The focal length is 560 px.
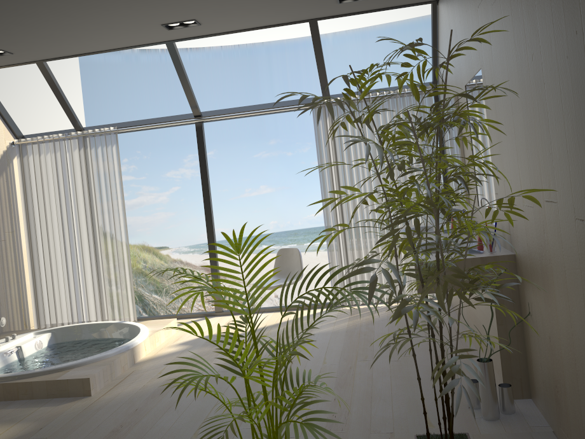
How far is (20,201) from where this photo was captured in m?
6.18

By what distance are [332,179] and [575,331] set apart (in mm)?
3599

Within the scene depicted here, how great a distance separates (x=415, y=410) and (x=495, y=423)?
1.40 ft

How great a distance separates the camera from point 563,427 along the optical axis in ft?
8.16

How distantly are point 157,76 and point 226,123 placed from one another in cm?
232

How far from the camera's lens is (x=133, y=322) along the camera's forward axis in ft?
17.6

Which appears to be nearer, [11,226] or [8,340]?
[8,340]

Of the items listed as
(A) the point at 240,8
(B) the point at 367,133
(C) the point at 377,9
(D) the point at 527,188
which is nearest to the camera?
(D) the point at 527,188

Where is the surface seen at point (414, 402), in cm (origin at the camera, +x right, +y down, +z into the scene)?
(68, 101, 318)

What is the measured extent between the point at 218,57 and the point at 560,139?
48.6 feet

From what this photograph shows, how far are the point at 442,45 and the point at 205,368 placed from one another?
10.9 ft

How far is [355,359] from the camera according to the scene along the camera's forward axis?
13.3ft

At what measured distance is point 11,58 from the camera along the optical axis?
207 inches

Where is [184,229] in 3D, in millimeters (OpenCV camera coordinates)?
(-3035, 286, 15834)

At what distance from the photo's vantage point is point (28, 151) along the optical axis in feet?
20.0

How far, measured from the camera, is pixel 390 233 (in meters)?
1.74

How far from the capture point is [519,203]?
2.77 metres

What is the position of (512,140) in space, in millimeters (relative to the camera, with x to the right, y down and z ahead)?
(1091, -393, 2767)

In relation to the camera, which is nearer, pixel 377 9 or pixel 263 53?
pixel 377 9

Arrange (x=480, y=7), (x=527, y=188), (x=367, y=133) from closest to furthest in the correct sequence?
(x=527, y=188) < (x=480, y=7) < (x=367, y=133)

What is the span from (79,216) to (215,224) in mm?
10020

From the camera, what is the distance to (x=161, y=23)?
4.68 metres

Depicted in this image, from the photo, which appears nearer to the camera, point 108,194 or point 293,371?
point 293,371
